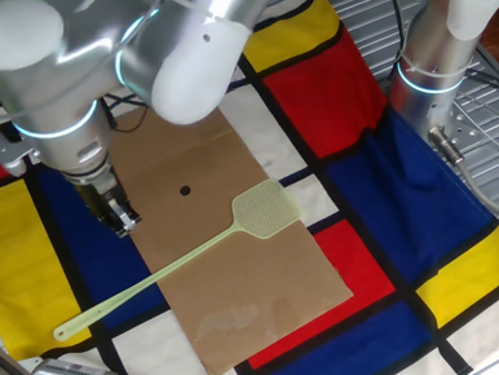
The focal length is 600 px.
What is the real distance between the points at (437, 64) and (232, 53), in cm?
51.8
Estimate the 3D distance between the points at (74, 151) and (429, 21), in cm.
60.3
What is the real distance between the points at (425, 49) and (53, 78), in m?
0.639
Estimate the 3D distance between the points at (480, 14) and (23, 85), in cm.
67.9
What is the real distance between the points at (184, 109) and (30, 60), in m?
0.154
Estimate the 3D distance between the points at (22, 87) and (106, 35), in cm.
10.0
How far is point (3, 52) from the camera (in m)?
0.561
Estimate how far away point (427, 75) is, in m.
1.047
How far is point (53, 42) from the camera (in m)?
0.583
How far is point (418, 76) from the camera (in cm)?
106.0
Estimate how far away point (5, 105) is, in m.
0.642
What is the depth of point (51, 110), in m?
0.641
